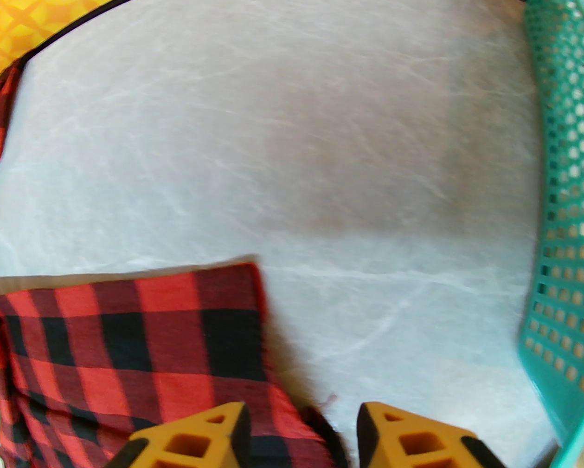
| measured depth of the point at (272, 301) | 0.160 m |
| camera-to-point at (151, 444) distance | 0.055 m |
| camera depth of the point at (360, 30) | 0.158 m |
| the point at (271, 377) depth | 0.157 m |
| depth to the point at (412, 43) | 0.155 m |
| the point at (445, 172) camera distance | 0.153 m |
